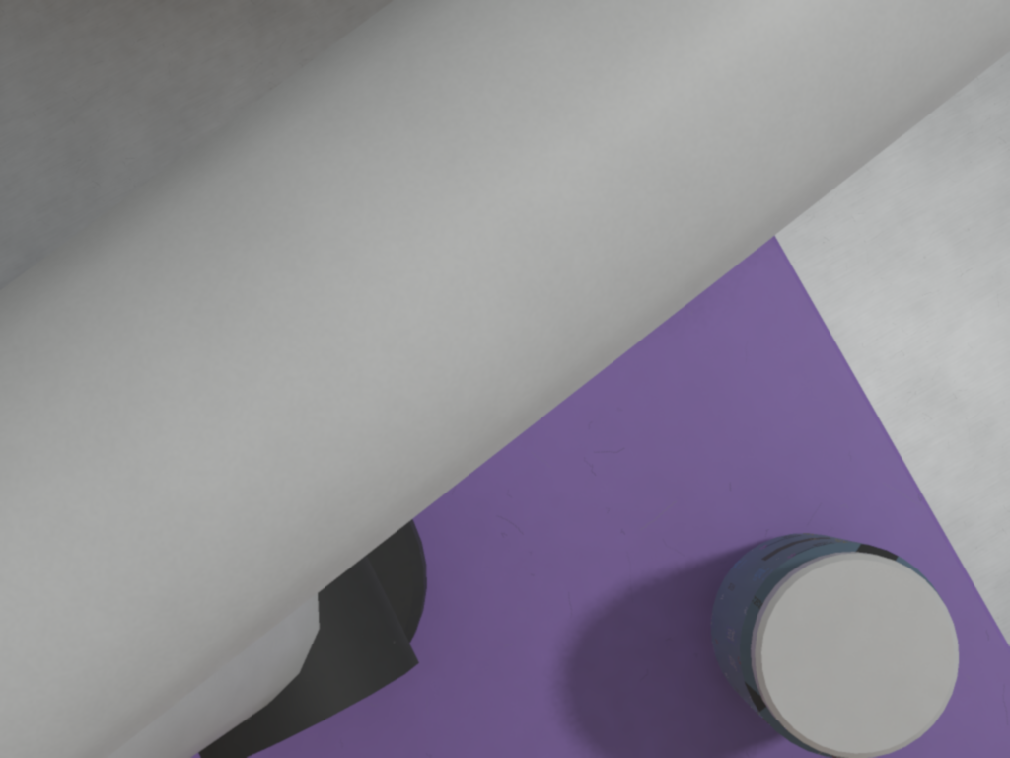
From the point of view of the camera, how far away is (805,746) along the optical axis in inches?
25.90

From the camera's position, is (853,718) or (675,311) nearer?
(675,311)

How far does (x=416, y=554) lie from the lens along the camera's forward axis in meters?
0.730

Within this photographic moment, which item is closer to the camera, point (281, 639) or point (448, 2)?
point (448, 2)

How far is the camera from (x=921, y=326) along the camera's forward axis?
1661 millimetres

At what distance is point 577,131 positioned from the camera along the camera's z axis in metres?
0.247

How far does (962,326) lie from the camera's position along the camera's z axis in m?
1.661

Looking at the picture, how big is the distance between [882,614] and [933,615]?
0.058 ft

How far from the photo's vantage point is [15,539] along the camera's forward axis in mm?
236

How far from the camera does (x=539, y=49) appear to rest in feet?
0.813

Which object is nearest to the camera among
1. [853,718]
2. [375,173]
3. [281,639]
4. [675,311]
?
[375,173]

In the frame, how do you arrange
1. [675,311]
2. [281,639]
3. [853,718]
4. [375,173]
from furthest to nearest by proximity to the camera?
[853,718] → [281,639] → [675,311] → [375,173]

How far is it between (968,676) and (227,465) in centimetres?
57.6

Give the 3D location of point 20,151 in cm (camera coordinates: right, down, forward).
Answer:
(-43.4, -20.3, 167.1)

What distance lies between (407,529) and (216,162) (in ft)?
1.592

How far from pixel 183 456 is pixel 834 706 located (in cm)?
44.2

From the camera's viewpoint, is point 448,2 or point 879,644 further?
point 879,644

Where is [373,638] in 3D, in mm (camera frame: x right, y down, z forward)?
(-43, 85, 613)

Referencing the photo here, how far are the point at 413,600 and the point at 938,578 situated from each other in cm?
21.5

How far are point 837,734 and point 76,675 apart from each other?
17.32 inches

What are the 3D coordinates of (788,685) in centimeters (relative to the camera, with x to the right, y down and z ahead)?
(9.7, 10.5, 64.0)

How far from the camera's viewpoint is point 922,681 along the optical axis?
2.100ft

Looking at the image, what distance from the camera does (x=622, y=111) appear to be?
247 millimetres
